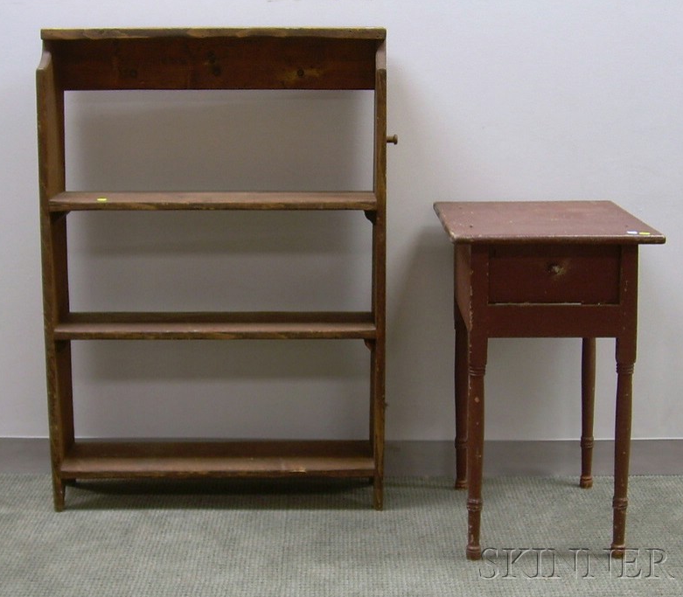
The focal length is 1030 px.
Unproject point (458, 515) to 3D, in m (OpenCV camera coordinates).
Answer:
(0.33, 0.62, 2.94)

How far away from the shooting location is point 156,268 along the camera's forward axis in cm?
315

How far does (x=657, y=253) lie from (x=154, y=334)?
1.52 metres

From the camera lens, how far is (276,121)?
307cm

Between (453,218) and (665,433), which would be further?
(665,433)

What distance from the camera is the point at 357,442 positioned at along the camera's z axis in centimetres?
314

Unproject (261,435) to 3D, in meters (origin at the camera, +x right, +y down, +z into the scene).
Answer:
(-0.25, 0.43, 3.24)

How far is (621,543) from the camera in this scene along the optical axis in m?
2.69

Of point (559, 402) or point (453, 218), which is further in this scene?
point (559, 402)

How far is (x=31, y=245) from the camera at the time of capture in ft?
10.3

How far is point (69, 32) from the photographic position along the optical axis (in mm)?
2734

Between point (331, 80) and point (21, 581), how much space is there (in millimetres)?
1574

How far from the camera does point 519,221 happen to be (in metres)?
2.66

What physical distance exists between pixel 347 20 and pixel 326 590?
1.59 meters

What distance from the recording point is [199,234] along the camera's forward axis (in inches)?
123

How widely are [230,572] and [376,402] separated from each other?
631mm

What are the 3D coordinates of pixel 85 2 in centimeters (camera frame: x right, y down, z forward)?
(-74, -86, 299)

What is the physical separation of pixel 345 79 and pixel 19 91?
3.18 feet

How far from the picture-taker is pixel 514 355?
3205mm

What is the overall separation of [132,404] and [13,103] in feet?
3.21
